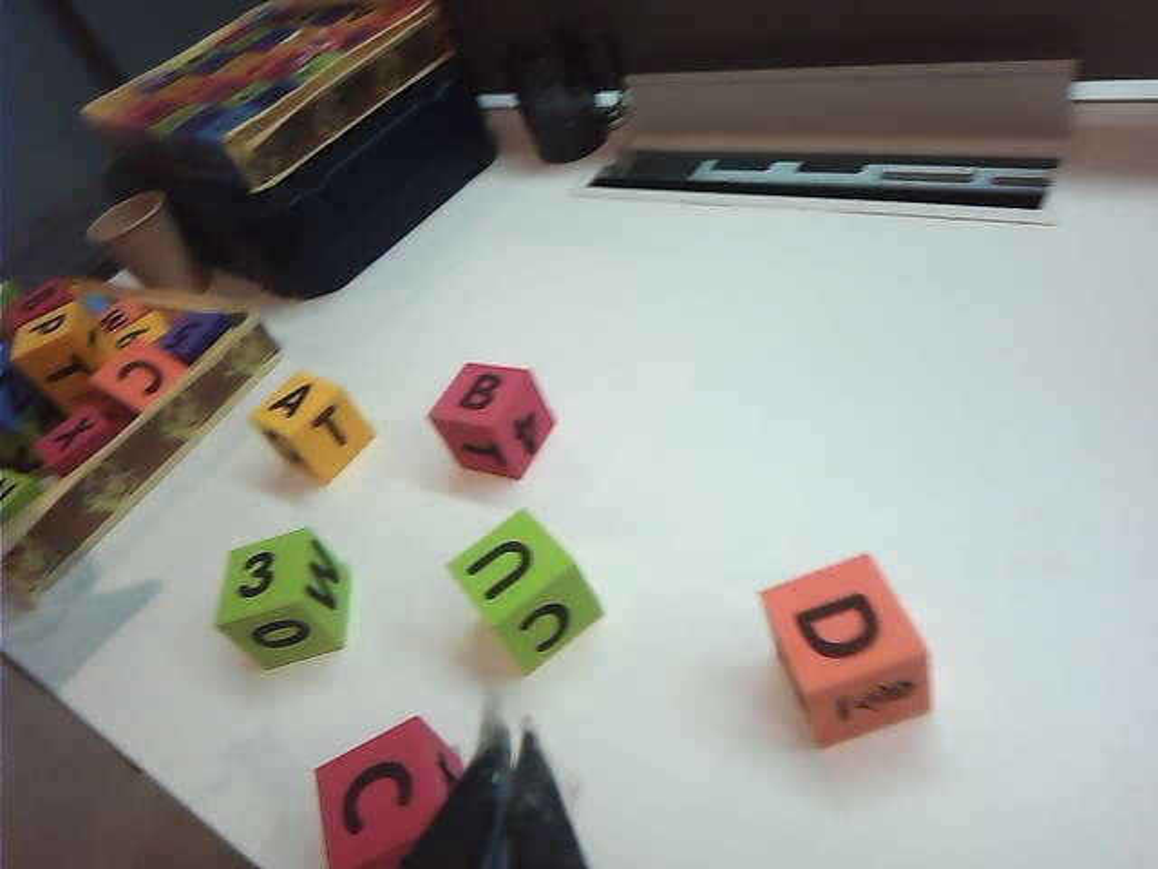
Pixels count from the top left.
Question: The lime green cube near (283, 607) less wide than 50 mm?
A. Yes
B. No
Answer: B

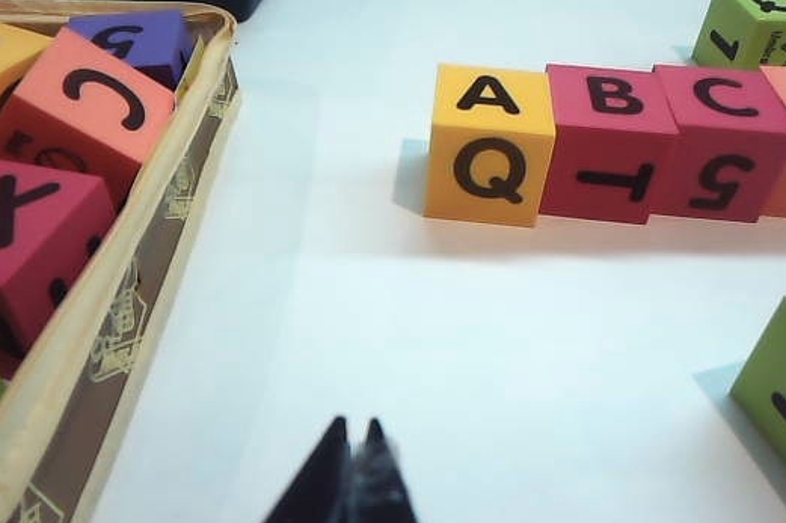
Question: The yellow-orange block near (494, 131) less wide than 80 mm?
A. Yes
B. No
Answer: A

